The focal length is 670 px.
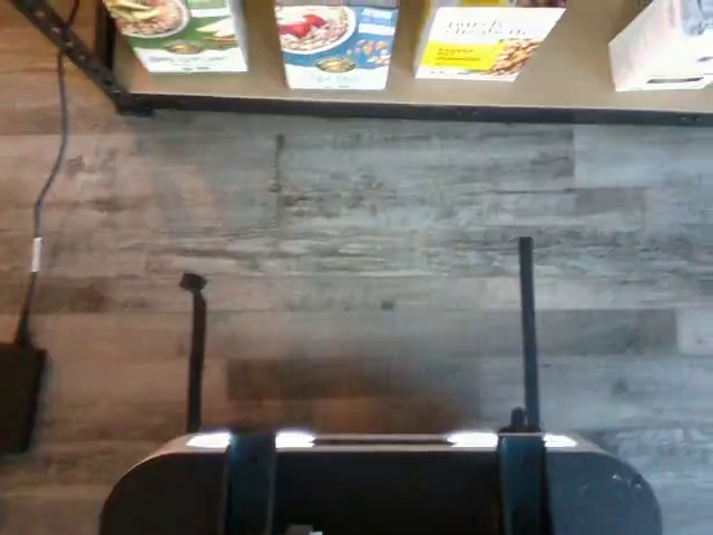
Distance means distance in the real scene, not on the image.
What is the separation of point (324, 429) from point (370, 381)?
91mm

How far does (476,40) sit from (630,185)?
0.35 m

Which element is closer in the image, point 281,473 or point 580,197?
point 281,473

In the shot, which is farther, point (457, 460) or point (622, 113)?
point (622, 113)

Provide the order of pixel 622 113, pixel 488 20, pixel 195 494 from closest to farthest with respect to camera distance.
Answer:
pixel 195 494 → pixel 488 20 → pixel 622 113

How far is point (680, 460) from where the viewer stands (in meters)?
0.94

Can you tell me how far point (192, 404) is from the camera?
0.92m

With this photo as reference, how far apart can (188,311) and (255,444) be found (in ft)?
1.29

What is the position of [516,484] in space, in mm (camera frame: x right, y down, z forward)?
(129, 176, 581)

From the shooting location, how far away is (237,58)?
823mm

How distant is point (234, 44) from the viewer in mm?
784

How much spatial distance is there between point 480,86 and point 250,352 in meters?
0.47

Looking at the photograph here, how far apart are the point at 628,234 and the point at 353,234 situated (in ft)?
1.28

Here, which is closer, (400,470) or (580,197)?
(400,470)

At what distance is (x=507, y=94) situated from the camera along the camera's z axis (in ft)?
2.90

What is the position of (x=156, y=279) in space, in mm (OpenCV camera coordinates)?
(-290, 0, 932)

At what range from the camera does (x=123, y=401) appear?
36.29 inches

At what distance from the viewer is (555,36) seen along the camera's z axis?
0.90 meters

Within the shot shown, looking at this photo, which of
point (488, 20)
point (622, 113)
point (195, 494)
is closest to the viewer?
point (195, 494)

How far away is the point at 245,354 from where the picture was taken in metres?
0.93

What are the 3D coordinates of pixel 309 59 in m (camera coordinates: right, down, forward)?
(-0.066, -0.254, 0.779)

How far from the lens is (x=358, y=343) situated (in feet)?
3.06

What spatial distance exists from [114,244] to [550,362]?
62.8 cm
